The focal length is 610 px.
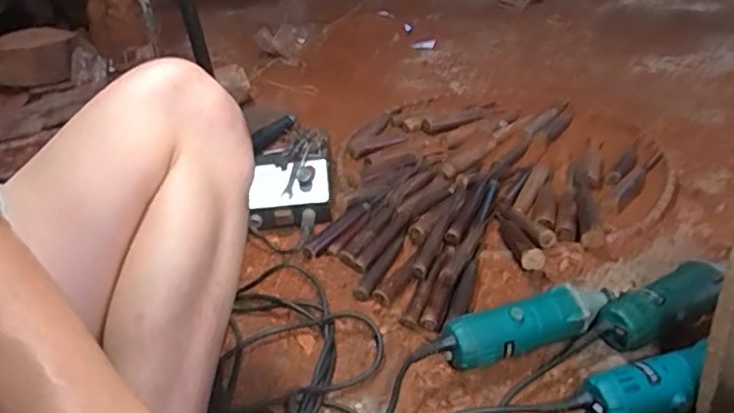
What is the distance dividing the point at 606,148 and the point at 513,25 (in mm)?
698

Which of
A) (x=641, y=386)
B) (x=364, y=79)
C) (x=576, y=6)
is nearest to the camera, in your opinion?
(x=641, y=386)

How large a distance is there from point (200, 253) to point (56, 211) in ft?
0.343

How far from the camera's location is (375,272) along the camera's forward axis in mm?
746

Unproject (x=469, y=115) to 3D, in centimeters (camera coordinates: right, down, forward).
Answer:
(17.9, -15.8, 106.6)

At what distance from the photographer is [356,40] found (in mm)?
1459

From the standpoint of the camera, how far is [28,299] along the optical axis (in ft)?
0.995

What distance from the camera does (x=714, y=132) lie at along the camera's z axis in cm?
104.6

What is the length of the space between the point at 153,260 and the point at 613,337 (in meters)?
0.454

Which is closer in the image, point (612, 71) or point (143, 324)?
point (143, 324)

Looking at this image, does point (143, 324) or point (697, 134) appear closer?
point (143, 324)

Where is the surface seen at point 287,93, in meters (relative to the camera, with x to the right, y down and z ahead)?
(-0.167, -0.239, 1.292)

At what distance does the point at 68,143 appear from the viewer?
17.78 inches

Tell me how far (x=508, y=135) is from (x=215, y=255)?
656mm

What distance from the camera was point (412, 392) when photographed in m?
0.608

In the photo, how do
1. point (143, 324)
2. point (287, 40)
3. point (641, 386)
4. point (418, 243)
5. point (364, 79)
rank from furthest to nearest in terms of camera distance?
point (287, 40) > point (364, 79) > point (418, 243) > point (641, 386) > point (143, 324)

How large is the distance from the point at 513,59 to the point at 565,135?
0.342 metres

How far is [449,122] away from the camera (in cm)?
107.6

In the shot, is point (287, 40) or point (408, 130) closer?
point (408, 130)

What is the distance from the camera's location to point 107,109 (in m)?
0.464

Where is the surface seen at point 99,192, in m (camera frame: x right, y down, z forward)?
(-0.196, -0.011, 0.447)

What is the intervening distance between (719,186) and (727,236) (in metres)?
0.139

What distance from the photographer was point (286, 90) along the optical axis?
129.8cm
